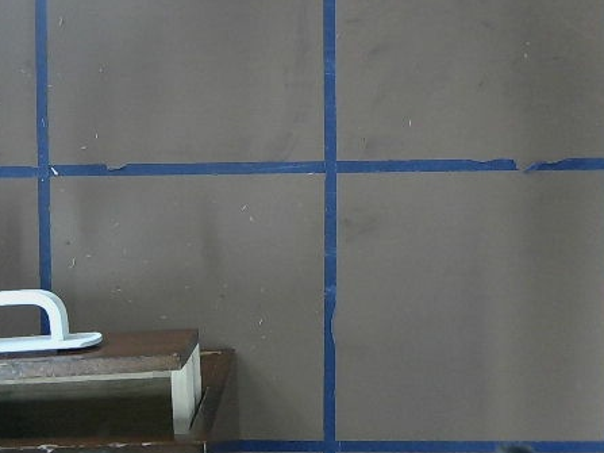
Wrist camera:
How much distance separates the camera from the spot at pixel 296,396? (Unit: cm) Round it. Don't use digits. Fifty-four centimetres
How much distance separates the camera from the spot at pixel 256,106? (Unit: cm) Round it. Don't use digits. Fifty-three centimetres
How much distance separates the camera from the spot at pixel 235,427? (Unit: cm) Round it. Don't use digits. Fifty-four centimetres
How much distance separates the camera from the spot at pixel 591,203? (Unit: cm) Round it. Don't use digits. Fifty-four centimetres
